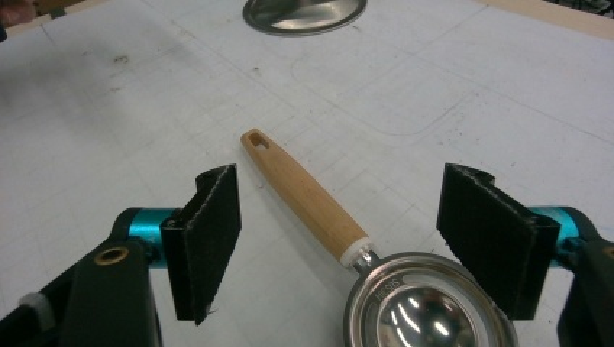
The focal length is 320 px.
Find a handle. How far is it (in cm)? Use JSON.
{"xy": [323, 214], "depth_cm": 17.1}
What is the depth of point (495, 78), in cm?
25.7
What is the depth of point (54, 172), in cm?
23.8
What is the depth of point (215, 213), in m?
0.083
